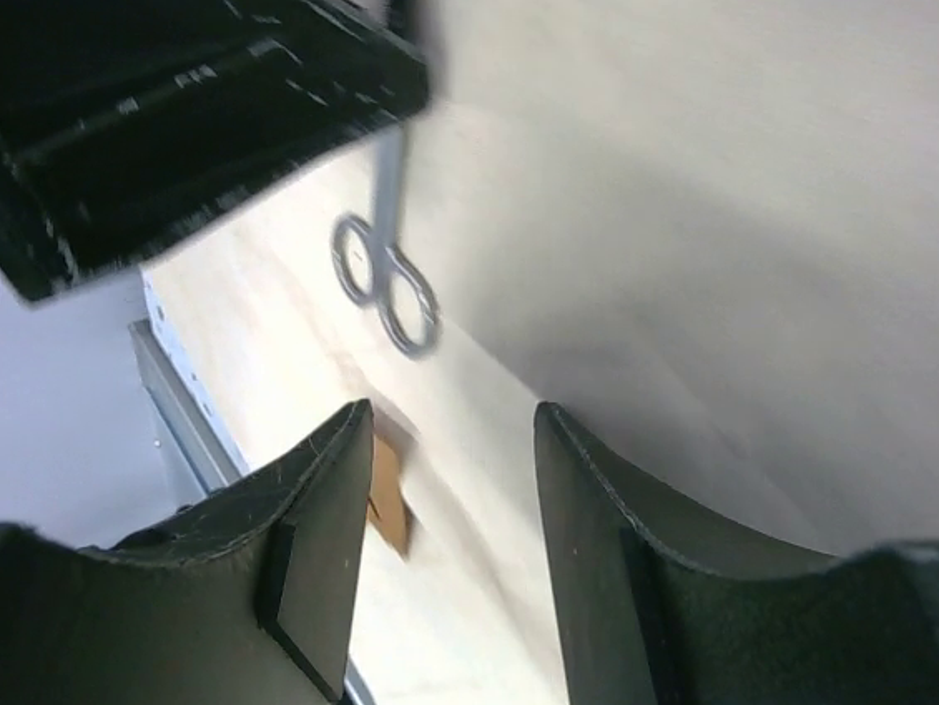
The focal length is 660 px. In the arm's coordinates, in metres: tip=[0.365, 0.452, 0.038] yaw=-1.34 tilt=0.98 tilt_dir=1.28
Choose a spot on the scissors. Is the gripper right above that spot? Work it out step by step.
Scissors: pixel (388, 261)
Going straight down, the gripper lands at: (504, 395)
Offset right in the picture ≈ -0.046 m
Offset up in the picture ≈ 0.021 m
Picture right, in the arm's axes = (cos(yaw), sin(yaw)) = (cos(-1.34), sin(-1.34)) = (0.229, -0.973)
Picture up, in the arm's axes = (-sin(yaw), cos(yaw)) = (0.973, 0.229)
Move = offset right × picture right + offset up × picture up = -0.046 × (0.229, -0.973) + 0.021 × (0.973, 0.229) = (0.010, 0.050) m
New position = tip + move = (0.365, 0.452) + (0.010, 0.050) = (0.375, 0.502) m
Distance to move = √(0.010² + 0.050²) = 0.051 m
Lined up (within 0.02 m)? 0.051 ≥ 0.02, so no
